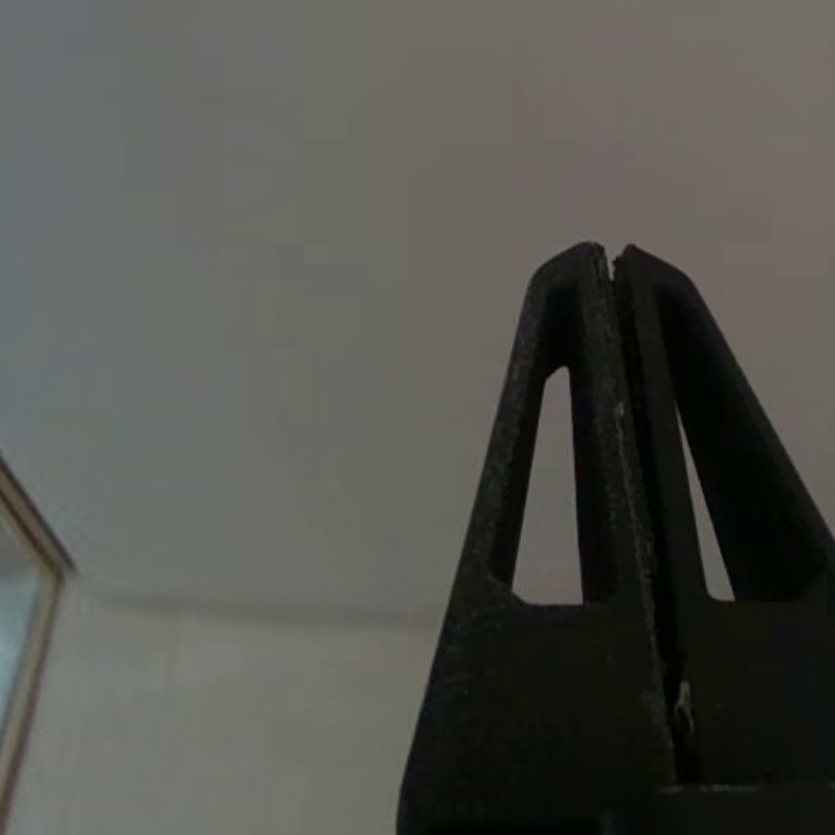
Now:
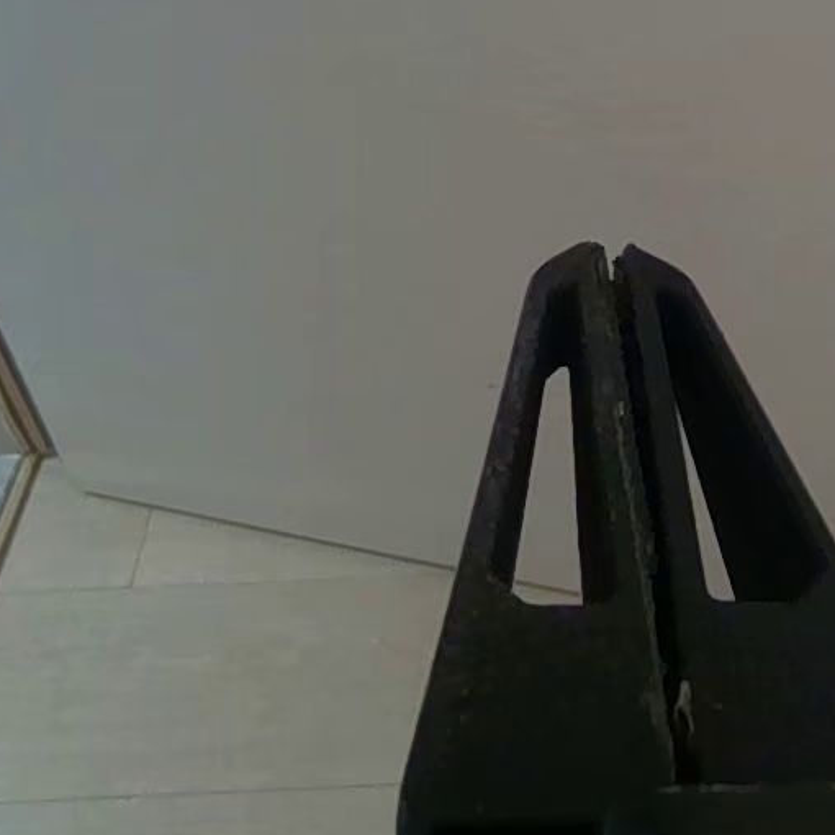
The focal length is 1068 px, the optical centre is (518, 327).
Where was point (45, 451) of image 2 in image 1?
[61, 562]
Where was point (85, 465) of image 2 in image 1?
[105, 573]
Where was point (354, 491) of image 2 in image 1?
[374, 566]
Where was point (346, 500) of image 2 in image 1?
[367, 575]
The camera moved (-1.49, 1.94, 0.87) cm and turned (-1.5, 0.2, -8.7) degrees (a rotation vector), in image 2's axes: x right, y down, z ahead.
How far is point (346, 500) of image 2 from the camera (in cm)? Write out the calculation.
In image 1: (367, 575)
Lens distortion: small
With the camera's turn undone = (367, 575) rotated by (1.5, -0.2, 8.7) degrees = (331, 520)
Parallax in y = 520 - 500 = 20 px
Pixels from centre = 520 - 327 = 193 px
Depth = (focal length * move down - pixels from centre * move ahead) / parallax = (1068 * 1.94 - 193 * 0.87) / 20 = (2071.92 - 167.91) / 20 = 1904.01 / 20 = 95.2 cm
